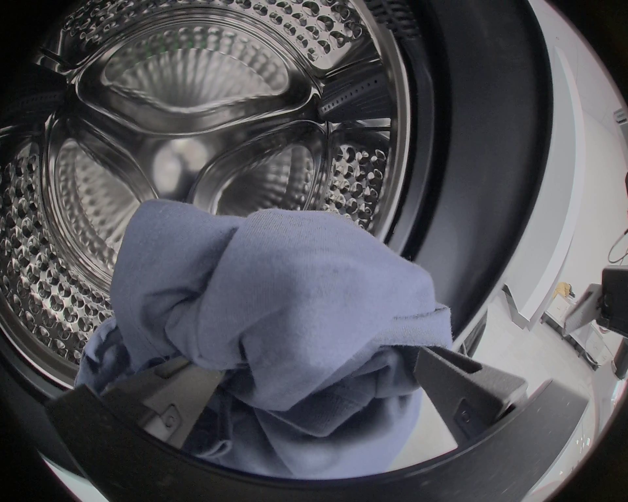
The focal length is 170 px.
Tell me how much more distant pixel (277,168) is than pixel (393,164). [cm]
17.0 centimeters
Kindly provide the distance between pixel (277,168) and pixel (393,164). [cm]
22.1 centimeters
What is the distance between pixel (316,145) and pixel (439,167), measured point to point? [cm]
25.5 centimeters
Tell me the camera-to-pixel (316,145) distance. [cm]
27.5 centimeters
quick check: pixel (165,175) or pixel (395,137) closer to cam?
pixel (395,137)
